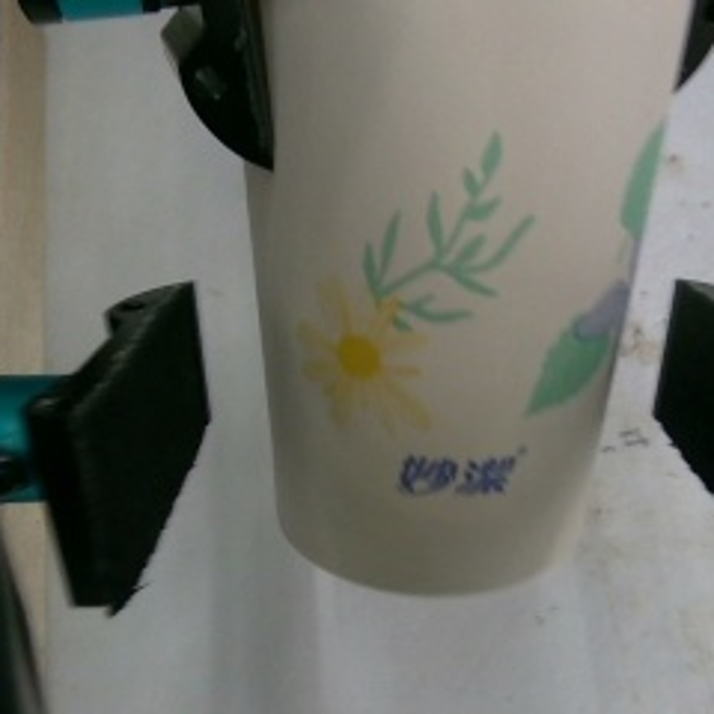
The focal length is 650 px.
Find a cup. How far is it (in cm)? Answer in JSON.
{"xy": [447, 206], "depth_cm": 7.1}
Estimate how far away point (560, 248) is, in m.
0.073
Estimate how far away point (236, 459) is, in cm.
16.9
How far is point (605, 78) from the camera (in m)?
0.070
